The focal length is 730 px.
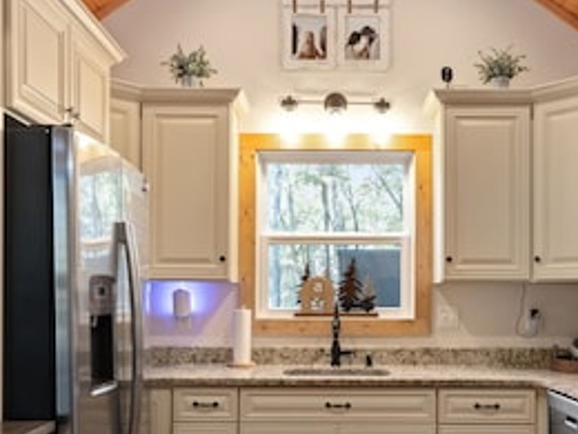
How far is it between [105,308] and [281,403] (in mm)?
1141

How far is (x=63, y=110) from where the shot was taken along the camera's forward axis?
9.00 feet

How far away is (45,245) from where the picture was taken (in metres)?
2.21

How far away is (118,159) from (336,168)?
1.72 meters

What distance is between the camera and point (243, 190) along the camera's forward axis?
3996 millimetres

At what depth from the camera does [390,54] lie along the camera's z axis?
13.3ft

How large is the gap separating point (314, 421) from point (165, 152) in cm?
149

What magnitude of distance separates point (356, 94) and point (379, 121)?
0.19 meters

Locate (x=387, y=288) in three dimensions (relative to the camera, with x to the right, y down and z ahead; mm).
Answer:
(545, 394, 3968)

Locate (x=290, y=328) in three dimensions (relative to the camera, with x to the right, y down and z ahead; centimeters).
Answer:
(1, 60, 387)

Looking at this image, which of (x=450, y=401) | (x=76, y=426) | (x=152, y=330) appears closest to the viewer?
(x=76, y=426)

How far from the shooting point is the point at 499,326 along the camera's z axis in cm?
381

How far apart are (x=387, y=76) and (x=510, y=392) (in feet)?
5.95

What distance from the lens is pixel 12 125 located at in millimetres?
2336

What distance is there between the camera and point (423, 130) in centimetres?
400

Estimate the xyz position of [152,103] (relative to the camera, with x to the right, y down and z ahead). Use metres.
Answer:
(-0.66, -0.53, 3.72)

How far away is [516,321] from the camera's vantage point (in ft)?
12.5

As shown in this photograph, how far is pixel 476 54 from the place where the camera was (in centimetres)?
402

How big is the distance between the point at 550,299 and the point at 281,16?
81.9 inches

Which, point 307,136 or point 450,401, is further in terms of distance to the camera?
point 307,136

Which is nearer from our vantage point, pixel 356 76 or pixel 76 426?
pixel 76 426

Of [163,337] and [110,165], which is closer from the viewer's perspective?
[110,165]

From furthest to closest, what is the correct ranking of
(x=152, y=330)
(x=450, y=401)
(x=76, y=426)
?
(x=152, y=330) > (x=450, y=401) > (x=76, y=426)
